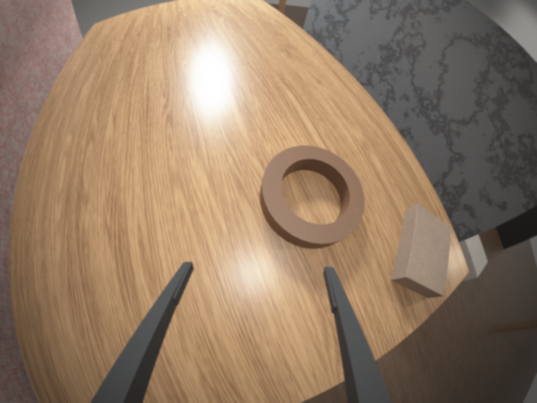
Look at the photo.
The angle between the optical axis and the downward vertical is 26 deg.
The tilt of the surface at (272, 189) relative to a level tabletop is 0 deg.
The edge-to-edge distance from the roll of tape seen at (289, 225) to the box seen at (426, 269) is 72 millimetres.
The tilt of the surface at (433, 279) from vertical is 90 deg.
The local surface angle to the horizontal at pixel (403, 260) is 90 deg.
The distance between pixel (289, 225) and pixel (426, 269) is 173 millimetres.
